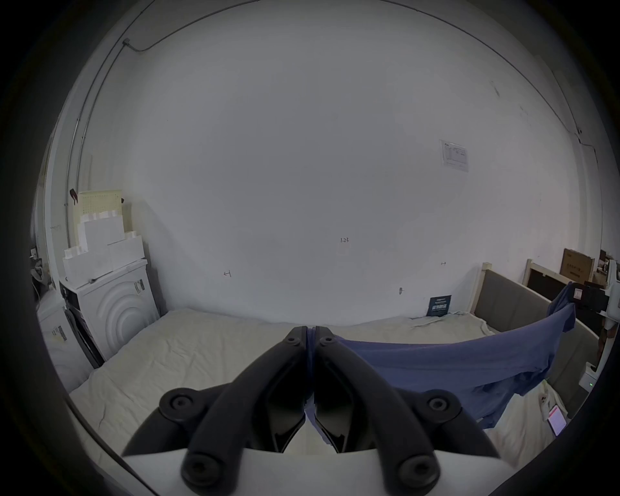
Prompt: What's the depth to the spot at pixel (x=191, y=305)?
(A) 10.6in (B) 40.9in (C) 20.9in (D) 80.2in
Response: (B) 40.9in

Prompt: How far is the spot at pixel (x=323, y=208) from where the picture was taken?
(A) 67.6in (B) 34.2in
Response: (B) 34.2in

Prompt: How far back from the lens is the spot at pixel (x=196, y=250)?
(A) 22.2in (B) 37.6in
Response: (B) 37.6in

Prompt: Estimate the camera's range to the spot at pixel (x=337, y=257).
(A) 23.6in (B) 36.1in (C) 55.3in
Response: (B) 36.1in

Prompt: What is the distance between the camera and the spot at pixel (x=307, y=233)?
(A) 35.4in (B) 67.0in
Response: (A) 35.4in

